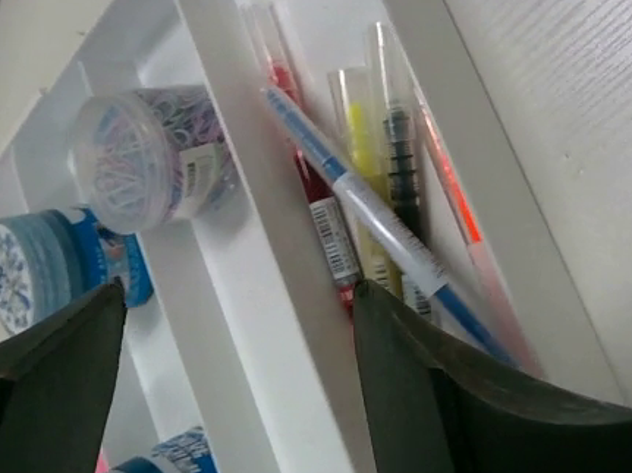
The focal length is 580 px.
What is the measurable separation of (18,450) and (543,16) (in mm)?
164

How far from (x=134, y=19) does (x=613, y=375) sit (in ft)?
0.764

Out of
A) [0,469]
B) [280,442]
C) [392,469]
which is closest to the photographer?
[0,469]

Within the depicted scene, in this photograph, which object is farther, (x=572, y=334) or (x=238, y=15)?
(x=238, y=15)

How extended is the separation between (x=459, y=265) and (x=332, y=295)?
0.171 feet

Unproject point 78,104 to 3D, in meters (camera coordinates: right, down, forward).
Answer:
(-0.134, -0.074, 0.313)

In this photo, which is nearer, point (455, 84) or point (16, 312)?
point (455, 84)

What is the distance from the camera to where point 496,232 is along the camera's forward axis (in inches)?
6.44

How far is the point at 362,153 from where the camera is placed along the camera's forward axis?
205 millimetres

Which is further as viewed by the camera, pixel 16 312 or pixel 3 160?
pixel 3 160

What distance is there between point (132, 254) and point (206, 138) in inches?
3.83

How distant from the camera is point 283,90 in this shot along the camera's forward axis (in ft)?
0.740

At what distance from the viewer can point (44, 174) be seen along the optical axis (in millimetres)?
342

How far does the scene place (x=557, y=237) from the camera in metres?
0.172

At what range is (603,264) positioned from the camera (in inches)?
6.56

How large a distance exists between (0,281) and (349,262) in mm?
189

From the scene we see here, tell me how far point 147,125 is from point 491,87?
125mm

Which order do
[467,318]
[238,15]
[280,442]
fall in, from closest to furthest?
1. [467,318]
2. [238,15]
3. [280,442]

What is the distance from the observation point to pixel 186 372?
25.9 centimetres

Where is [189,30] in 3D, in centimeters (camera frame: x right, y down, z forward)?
(-4.8, -7.9, 21.5)

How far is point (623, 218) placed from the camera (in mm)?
161

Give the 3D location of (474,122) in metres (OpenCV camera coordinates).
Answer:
(0.046, -0.034, 0.174)

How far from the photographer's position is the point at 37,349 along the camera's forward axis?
0.308ft
